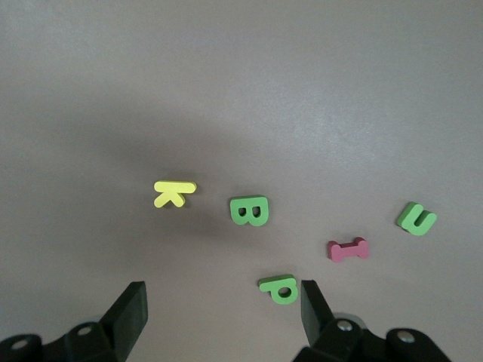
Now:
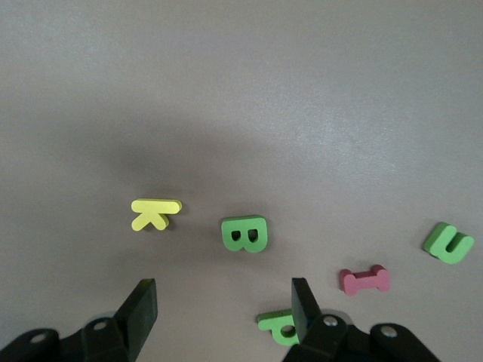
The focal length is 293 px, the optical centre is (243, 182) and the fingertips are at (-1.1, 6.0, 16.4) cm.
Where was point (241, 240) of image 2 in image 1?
[246, 216]
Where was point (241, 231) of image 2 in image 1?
[247, 208]
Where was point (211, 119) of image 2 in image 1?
[222, 114]
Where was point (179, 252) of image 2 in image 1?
[193, 226]
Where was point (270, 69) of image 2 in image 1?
[272, 72]
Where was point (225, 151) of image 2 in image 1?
[233, 141]
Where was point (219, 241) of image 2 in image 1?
[228, 216]
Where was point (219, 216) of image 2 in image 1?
[228, 195]
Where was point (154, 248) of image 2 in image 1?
[172, 223]
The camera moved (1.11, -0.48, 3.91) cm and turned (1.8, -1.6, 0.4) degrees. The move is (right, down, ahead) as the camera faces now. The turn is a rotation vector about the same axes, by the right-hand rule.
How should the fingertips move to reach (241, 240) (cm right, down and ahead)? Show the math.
In image 1: (246, 216)
Lens distortion: small
With the camera's turn undone = (246, 216) rotated by (-1.8, 1.6, -0.4) degrees = (254, 225)
Shift in y = 225 - 240 = -15 px
Pixels from centre = 225 - 182 = 43 px
Depth = (focal length · move down - pixels from centre · move ahead) / shift = (293 · (-0.48) - 43 · 3.91) / (-15) = (-140.64 - 168.13) / (-15) = -308.77 / (-15) = 20.6 cm
Right of the camera = (x - centre x) · depth / focal length = (241 - 243) · 20.6 / 293 = -0.1 cm
Down from the camera = (y - centre y) · depth / focal length = (240 - 182) · 20.6 / 293 = 4.1 cm
Offset = (right, down, depth) - fingertips = (-0.1, 4.1, 20.6) - (-1.1, 6.0, 16.4) = (1.0, -1.9, 4.2) cm
Between the fingers? no
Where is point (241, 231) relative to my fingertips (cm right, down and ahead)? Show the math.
In image 1: (247, 208)
Lens distortion: small
With the camera's turn undone = (247, 208) rotated by (-1.8, 1.6, -0.4) degrees = (255, 217)
Shift in x = 255 - 241 = 14 px
Pixels from centre = 255 - 243 = 12 px
Depth = (focal length · move right - pixels from centre · move ahead) / shift = (293 · 1.11 - 12 · 3.91) / 14 = (325.23 - 46.92) / 14 = 278.31 / 14 = 19.9 cm
Right of the camera = (x - centre x) · depth / focal length = (241 - 243) · 19.9 / 293 = -0.1 cm
Down from the camera = (y - centre y) · depth / focal length = (231 - 182) · 19.9 / 293 = 3.3 cm
Offset = (right, down, depth) - fingertips = (-0.1, 3.3, 19.9) - (-1.1, 6.0, 16.4) = (1.0, -2.7, 3.5) cm
Between the fingers? no
